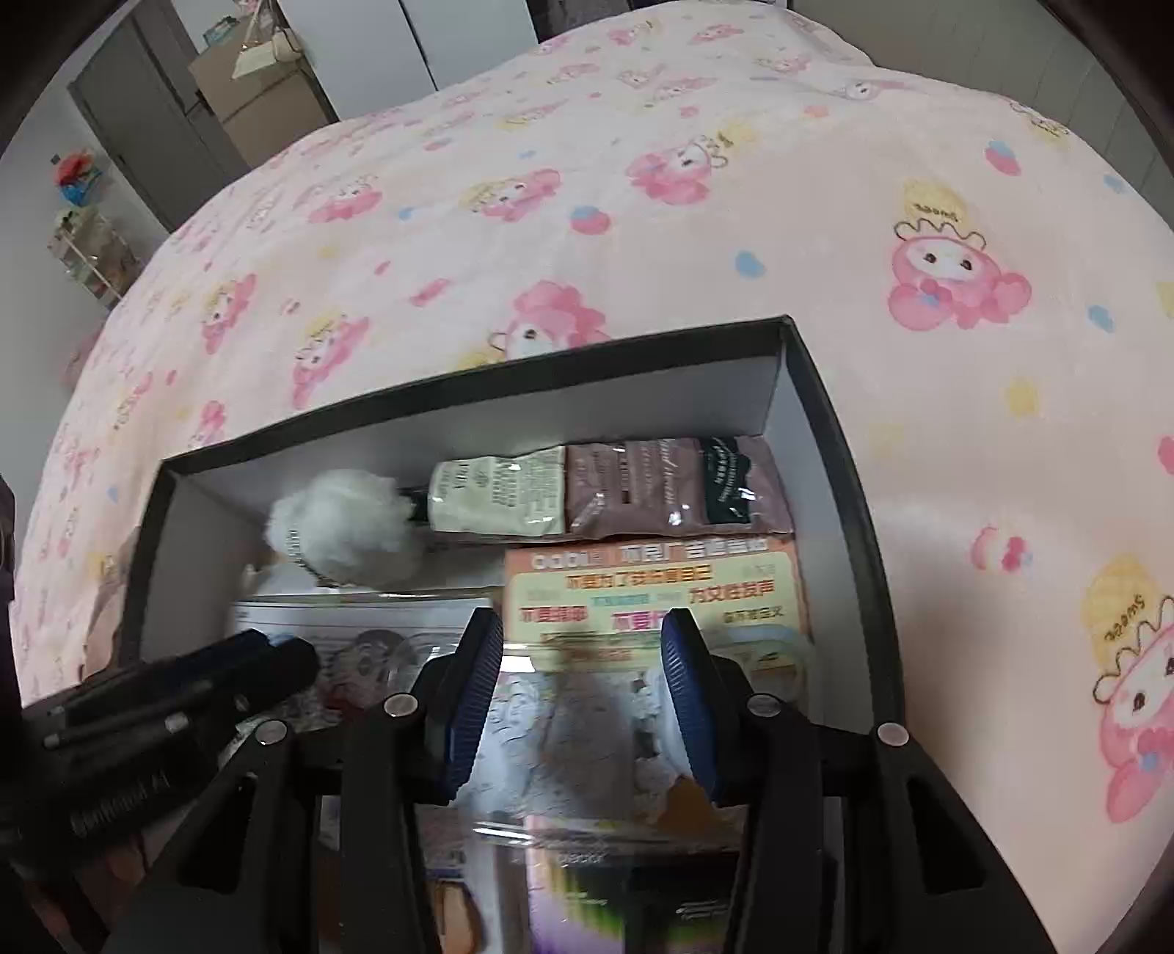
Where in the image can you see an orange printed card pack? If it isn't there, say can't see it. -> (654,588)
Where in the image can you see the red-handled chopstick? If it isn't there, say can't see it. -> can't see it
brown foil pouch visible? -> yes
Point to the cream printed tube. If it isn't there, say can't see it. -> (500,490)
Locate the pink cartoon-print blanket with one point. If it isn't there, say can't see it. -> (661,243)
